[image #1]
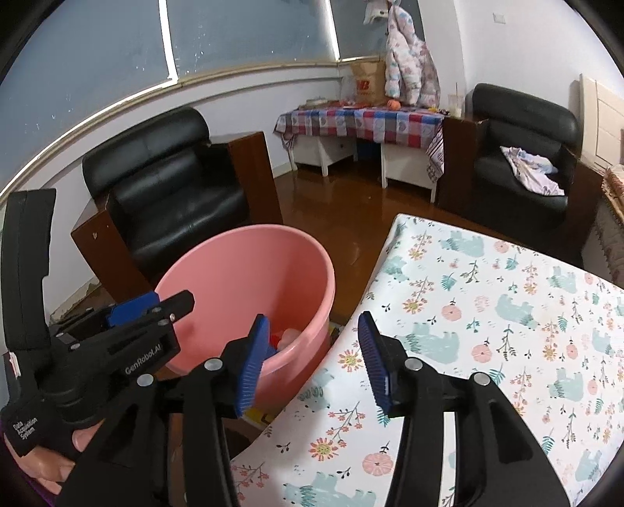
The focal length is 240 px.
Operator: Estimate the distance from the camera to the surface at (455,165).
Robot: approximately 39.6 in
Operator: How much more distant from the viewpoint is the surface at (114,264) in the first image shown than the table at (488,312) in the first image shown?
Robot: approximately 18.1 in
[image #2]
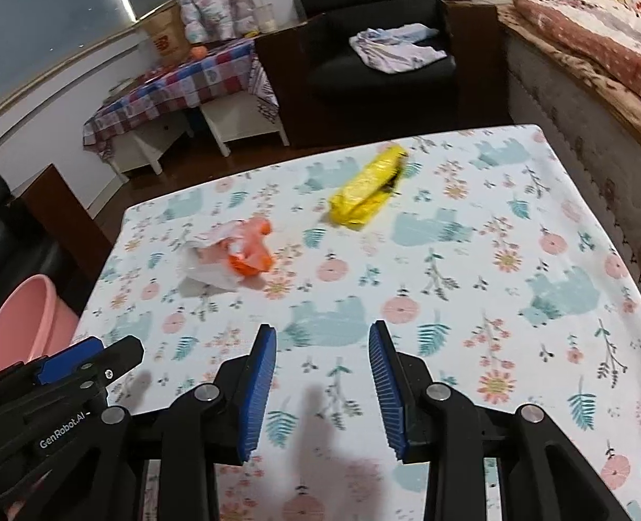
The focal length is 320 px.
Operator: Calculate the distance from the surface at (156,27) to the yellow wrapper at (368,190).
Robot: approximately 70.5 in
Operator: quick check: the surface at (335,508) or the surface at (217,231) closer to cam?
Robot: the surface at (335,508)
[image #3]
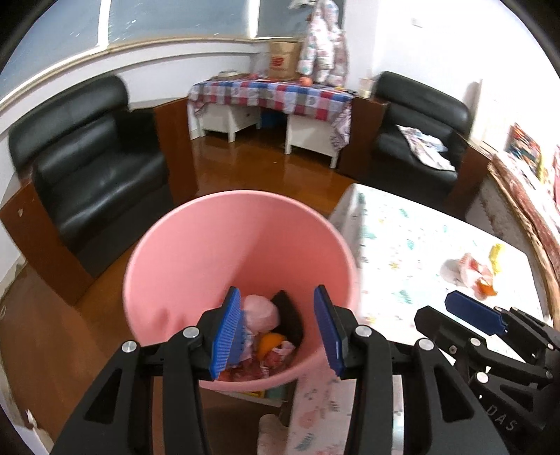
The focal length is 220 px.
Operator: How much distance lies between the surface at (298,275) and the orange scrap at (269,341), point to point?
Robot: approximately 4.5 in
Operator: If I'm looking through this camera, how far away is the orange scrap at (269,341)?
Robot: approximately 12.1 in
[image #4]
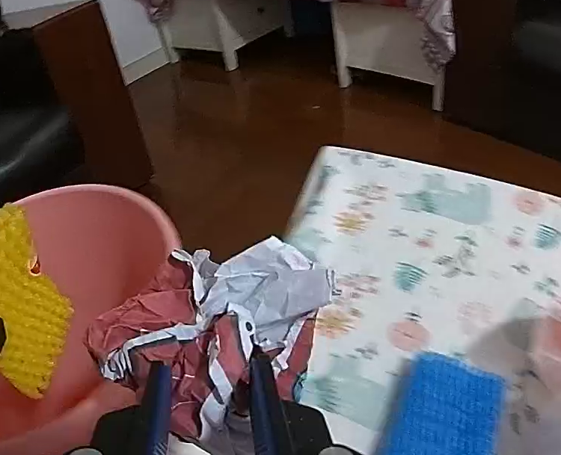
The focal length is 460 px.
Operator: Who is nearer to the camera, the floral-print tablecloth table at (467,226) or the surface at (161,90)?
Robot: the floral-print tablecloth table at (467,226)
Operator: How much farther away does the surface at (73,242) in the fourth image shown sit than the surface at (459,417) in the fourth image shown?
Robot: approximately 6.1 in
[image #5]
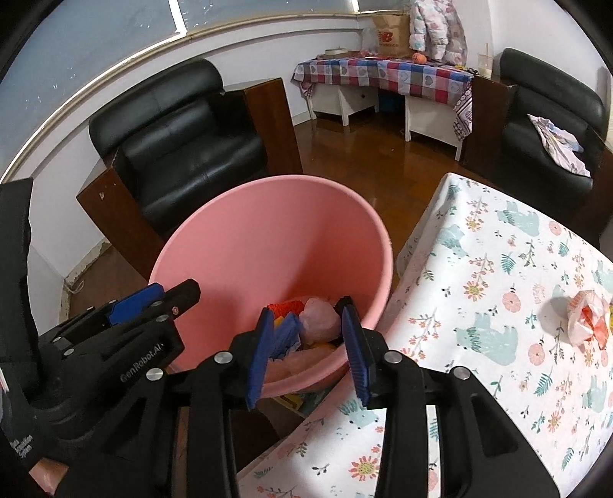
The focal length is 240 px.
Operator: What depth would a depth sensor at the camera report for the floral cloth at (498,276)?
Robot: approximately 6.7 in
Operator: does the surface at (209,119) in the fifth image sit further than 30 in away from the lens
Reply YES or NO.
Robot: YES
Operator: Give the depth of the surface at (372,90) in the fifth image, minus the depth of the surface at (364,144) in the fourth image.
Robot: 8.9 in
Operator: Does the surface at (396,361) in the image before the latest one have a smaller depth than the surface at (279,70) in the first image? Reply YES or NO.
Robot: YES
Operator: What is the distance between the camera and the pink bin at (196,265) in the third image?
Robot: approximately 11.5 in
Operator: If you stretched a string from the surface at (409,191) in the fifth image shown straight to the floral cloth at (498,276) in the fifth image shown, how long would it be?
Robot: approximately 37.0 in
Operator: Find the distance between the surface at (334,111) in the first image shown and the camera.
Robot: approximately 54.6 in
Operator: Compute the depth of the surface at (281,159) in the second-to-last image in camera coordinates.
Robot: approximately 51.2 in
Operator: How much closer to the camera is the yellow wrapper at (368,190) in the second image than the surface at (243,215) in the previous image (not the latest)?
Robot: 34.2 in
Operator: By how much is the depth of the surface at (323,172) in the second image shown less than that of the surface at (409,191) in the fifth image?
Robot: 27.1 in
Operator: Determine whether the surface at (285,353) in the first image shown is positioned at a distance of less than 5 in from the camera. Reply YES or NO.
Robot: NO
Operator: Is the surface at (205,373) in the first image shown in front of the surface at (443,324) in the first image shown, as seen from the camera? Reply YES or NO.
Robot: YES
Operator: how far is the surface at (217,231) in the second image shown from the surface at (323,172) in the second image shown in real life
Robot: approximately 5.1 in
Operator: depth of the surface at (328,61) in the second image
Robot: approximately 42.5 in
